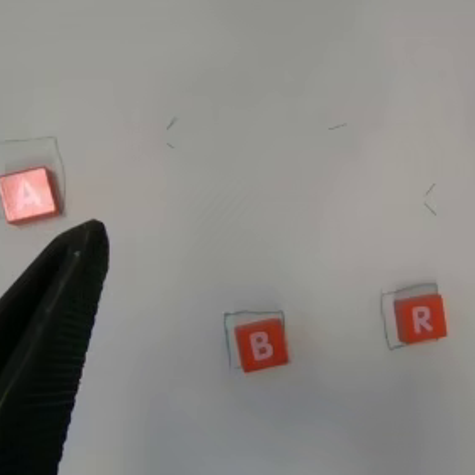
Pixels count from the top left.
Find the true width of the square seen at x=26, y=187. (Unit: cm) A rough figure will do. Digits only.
3
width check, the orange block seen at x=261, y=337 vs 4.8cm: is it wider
Nope
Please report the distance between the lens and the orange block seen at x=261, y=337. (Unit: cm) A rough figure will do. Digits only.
35
